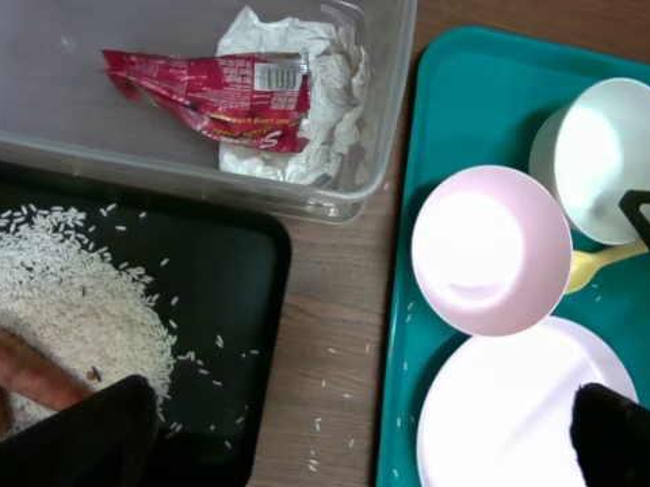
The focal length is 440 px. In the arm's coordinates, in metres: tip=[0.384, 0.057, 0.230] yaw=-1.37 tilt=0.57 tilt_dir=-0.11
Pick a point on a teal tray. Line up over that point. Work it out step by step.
Teal tray: at (497, 76)
Spot straight below the gripper: (302, 316)
Offset right in the image ≈ 0.157 m
Offset up in the image ≈ 0.201 m
Image right, in the arm's axes = (cos(yaw), sin(yaw)) = (cos(-1.37), sin(-1.37)) = (0.199, -0.980)
Image up, in the arm's axes = (-sin(yaw), cos(yaw)) = (0.980, 0.199)
Move = offset right × image right + offset up × image up = 0.157 × (0.199, -0.980) + 0.201 × (0.980, 0.199) = (0.228, -0.114) m
Target = tip + move = (0.384, 0.057) + (0.228, -0.114) = (0.612, -0.057) m
Length of the move = √(0.228² + (-0.114)²) = 0.255 m
Lined up already (within 0.02 m)? 0.255 ≥ 0.02, so no
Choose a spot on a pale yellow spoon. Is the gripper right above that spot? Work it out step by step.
Pale yellow spoon: at (588, 263)
Spot straight below the gripper: (302, 316)
Offset right in the image ≈ 0.226 m
Offset up in the image ≈ 0.044 m
Image right, in the arm's axes = (cos(yaw), sin(yaw)) = (cos(-1.37), sin(-1.37)) = (0.199, -0.980)
Image up, in the arm's axes = (-sin(yaw), cos(yaw)) = (0.980, 0.199)
Move = offset right × image right + offset up × image up = 0.226 × (0.199, -0.980) + 0.044 × (0.980, 0.199) = (0.088, -0.213) m
Target = tip + move = (0.384, 0.057) + (0.088, -0.213) = (0.472, -0.156) m
Length of the move = √(0.088² + (-0.213)²) = 0.230 m
Lined up (within 0.02 m)? 0.230 ≥ 0.02, so no
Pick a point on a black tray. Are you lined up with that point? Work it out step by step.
Black tray: at (224, 245)
Spot straight below the gripper: (302, 316)
Offset right in the image ≈ -0.058 m
Offset up in the image ≈ 0.052 m
Image right, in the arm's axes = (cos(yaw), sin(yaw)) = (cos(-1.37), sin(-1.37)) = (0.199, -0.980)
Image up, in the arm's axes = (-sin(yaw), cos(yaw)) = (0.980, 0.199)
Move = offset right × image right + offset up × image up = -0.058 × (0.199, -0.980) + 0.052 × (0.980, 0.199) = (0.039, 0.067) m
Target = tip + move = (0.384, 0.057) + (0.039, 0.067) = (0.423, 0.124) m
Length of the move = √(0.039² + 0.067²) = 0.078 m
Lined up (within 0.02 m)? 0.078 ≥ 0.02, so no
